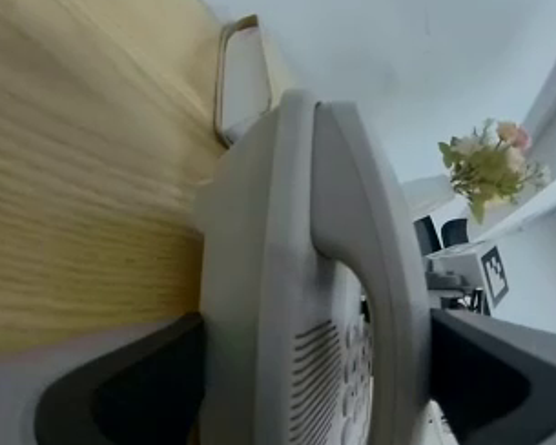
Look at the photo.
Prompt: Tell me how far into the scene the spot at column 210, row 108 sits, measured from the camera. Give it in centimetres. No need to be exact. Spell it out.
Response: twenty centimetres

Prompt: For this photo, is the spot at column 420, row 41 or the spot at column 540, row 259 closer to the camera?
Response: the spot at column 420, row 41

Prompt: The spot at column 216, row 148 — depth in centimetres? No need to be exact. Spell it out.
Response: nineteen centimetres

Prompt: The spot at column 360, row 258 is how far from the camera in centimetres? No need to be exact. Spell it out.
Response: seven centimetres

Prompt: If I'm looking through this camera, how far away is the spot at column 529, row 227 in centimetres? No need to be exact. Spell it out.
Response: two hundred thirty-three centimetres

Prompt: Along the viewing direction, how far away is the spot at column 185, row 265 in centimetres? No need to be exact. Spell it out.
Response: thirteen centimetres

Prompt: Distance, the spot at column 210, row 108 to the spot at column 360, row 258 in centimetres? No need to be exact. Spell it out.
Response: seventeen centimetres

